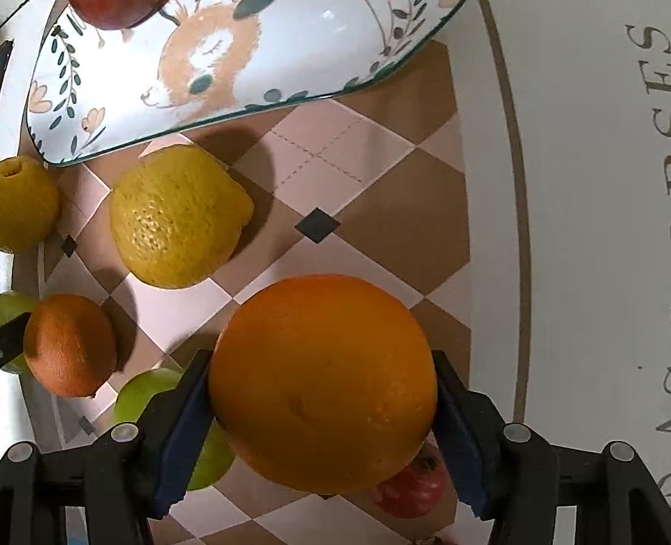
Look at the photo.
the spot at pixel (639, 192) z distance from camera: 12 centimetres.
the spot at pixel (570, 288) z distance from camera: 13 centimetres.
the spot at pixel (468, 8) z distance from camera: 14 centimetres.
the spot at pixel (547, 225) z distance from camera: 13 centimetres.
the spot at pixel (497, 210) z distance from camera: 14 centimetres.
